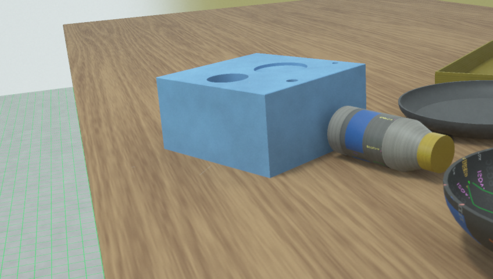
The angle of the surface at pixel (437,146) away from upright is 1 degree.
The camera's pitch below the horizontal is 17 degrees.
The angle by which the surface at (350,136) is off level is 78 degrees.
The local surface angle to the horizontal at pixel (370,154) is 70 degrees.
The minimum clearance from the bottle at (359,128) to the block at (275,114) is 0.010 m.
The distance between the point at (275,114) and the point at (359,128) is 0.072 m.
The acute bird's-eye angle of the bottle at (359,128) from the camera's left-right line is 53 degrees.
